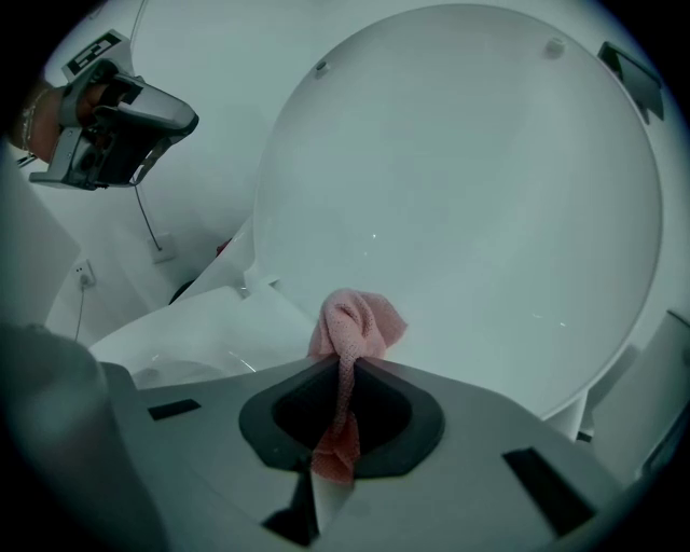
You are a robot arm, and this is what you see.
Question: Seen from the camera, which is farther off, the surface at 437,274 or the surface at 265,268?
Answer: the surface at 265,268

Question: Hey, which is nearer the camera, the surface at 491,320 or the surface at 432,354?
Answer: the surface at 491,320

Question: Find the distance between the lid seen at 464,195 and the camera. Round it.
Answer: 9 centimetres

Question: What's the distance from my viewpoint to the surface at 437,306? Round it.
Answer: 10 centimetres

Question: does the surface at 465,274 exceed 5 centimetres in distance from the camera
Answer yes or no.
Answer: yes

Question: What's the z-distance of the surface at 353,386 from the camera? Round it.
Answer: 9 centimetres

